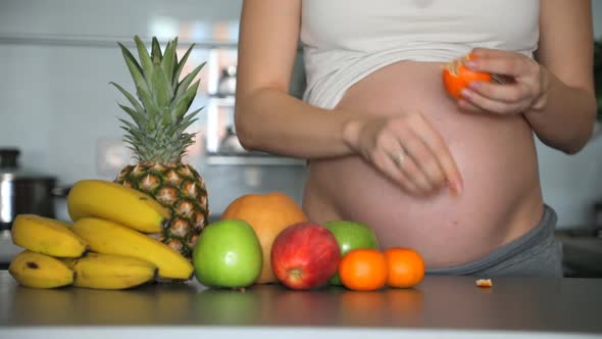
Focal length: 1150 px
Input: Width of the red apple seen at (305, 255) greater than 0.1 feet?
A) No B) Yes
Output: B
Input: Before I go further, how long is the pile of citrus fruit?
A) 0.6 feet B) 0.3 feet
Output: B
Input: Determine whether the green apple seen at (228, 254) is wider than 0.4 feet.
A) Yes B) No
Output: B
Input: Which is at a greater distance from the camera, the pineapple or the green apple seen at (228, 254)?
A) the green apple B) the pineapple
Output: B
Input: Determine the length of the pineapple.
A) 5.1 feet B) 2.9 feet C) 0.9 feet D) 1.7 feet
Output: C
